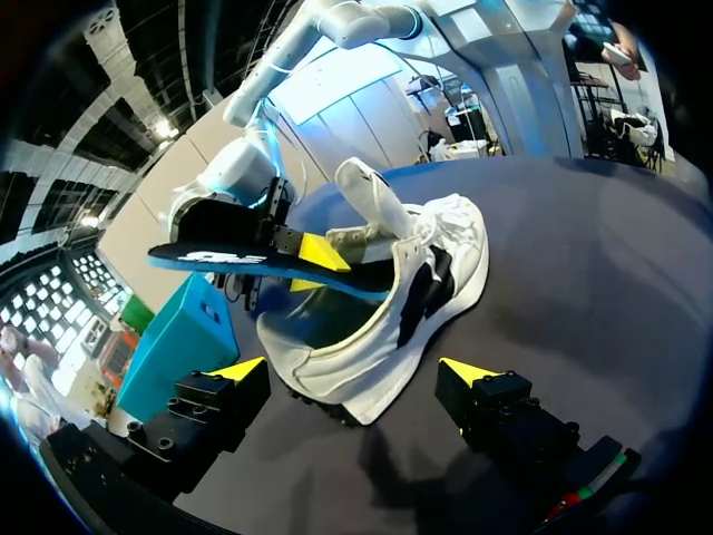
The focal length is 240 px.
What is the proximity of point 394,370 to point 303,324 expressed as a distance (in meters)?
0.09

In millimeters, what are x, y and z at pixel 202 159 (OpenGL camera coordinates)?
(-1429, 1062, -1687)

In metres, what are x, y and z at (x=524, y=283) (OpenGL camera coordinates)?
(0.172, -0.011, -0.194)

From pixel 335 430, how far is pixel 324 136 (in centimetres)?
242.3

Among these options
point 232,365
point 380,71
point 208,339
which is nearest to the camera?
point 208,339

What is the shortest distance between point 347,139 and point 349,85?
2.274 feet

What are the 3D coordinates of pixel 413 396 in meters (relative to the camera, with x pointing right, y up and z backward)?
(0.052, -0.108, -0.182)

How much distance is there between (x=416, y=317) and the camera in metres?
0.18

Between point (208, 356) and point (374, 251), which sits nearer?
point (374, 251)

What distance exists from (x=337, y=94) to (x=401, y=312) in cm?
208.1

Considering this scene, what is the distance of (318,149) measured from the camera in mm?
2081

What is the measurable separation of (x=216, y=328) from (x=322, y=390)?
33.3 centimetres

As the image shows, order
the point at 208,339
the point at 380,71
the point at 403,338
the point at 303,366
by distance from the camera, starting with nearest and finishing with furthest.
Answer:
the point at 303,366 < the point at 403,338 < the point at 208,339 < the point at 380,71

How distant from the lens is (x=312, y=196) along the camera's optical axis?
0.99m

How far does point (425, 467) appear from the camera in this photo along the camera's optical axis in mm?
128

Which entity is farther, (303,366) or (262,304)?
(262,304)

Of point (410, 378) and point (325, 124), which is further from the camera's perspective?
point (325, 124)

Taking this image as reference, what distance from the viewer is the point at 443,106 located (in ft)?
7.31

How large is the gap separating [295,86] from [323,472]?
2287 mm

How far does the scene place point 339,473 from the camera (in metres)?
0.15

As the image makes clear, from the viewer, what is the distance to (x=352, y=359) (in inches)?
6.16

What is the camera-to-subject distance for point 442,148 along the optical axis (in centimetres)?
214.4

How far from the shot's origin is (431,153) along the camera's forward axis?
2283 millimetres
